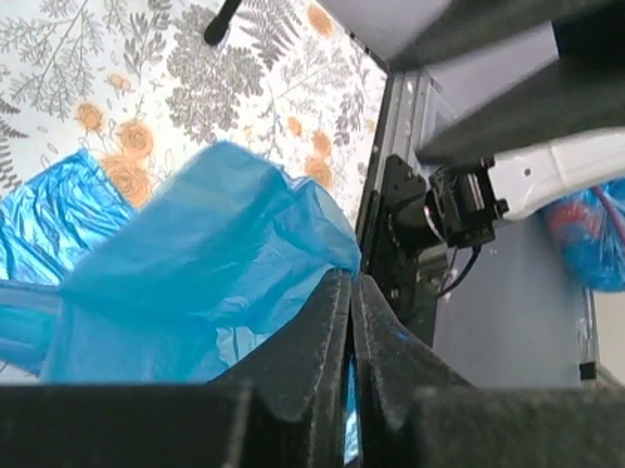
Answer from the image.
What is the projected distance from the fingertips to the small blue trash bag at column 55, row 238 along the approach direction?
15.4cm

Compared with the jaws, is the small blue trash bag at column 55, row 238 on the left or the right?
left

